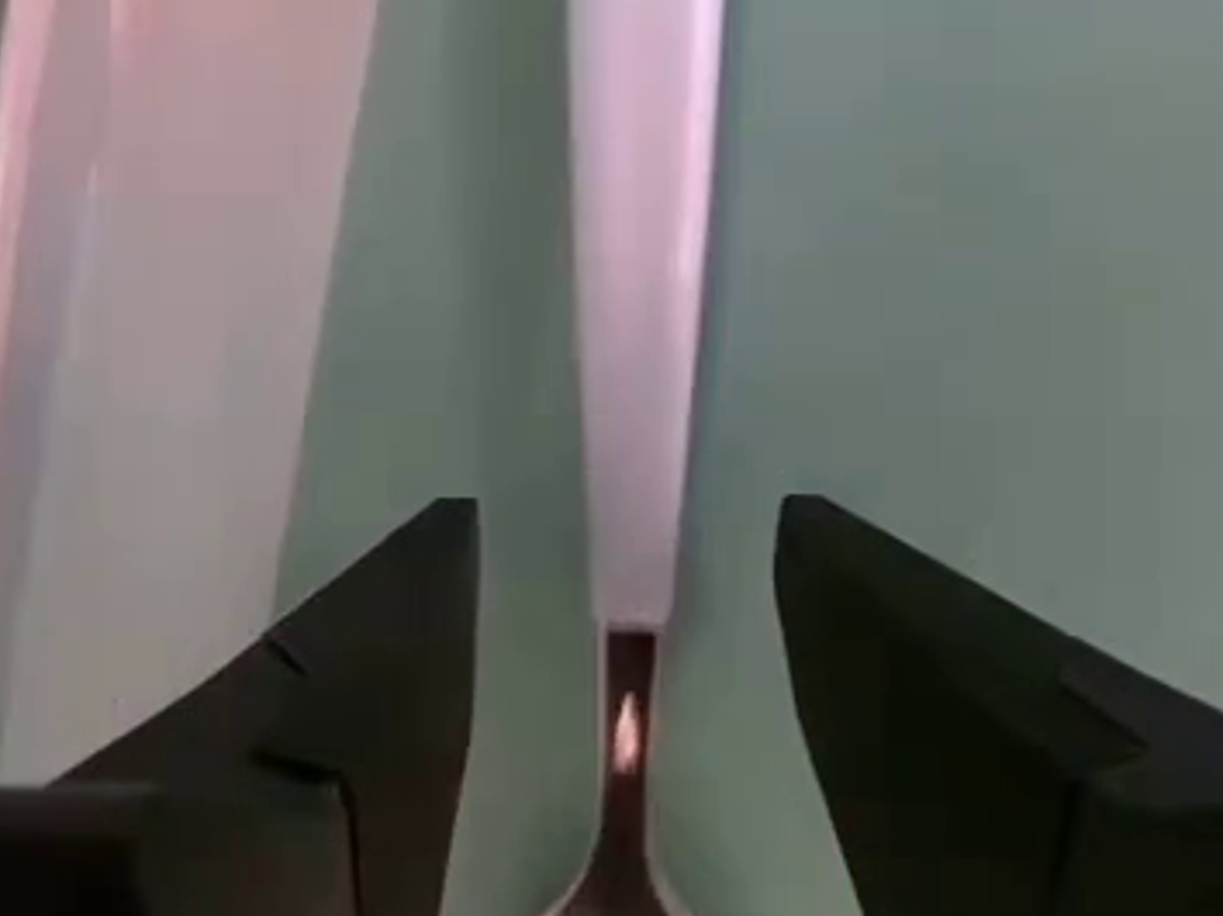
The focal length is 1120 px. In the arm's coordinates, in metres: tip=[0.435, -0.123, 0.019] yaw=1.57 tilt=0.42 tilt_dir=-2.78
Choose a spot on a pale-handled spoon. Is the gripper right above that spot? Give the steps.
Pale-handled spoon: at (640, 205)
Where the gripper would land: (664, 560)
Gap right in the picture ≈ -0.002 m
Gap up in the picture ≈ 0.034 m
Picture right, in the arm's axes = (cos(yaw), sin(yaw)) = (cos(1.57), sin(1.57)) = (0.001, 1.000)
Picture up, in the arm's axes = (-sin(yaw), cos(yaw)) = (-1.000, 0.001)
Move = gap right × picture right + gap up × picture up = -0.002 × (0.001, 1.000) + 0.034 × (-1.000, 0.001) = (-0.034, -0.002) m
Target = tip + move = (0.435, -0.123) + (-0.034, -0.002) = (0.401, -0.125) m
Distance to move = √((-0.034)² + (-0.002)²) = 0.034 m
Lined up (within 0.02 m)? 0.034 ≥ 0.02, so no
